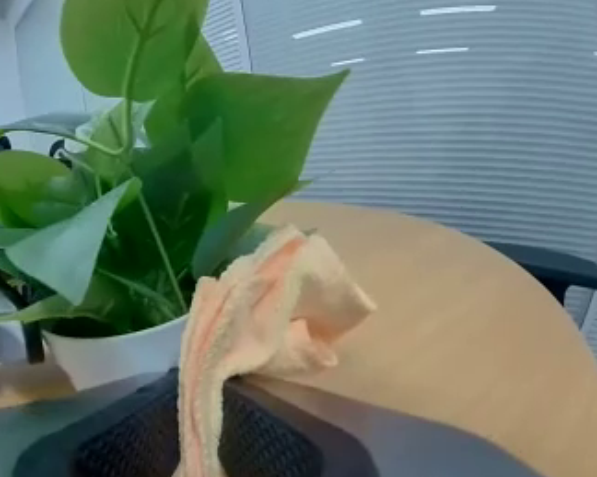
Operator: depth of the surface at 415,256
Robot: Roughly 0.402 m.
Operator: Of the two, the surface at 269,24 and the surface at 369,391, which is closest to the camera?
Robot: The surface at 369,391.
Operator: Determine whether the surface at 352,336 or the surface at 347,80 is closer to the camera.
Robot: The surface at 352,336.
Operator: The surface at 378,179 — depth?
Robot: Roughly 0.852 m.
